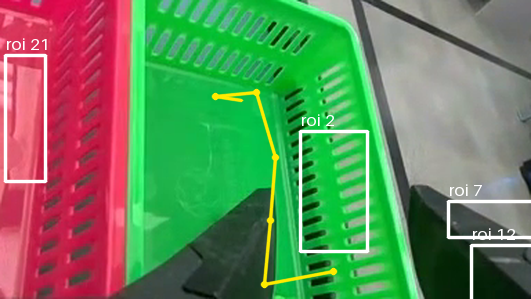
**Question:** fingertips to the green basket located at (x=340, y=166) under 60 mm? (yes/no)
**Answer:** No.

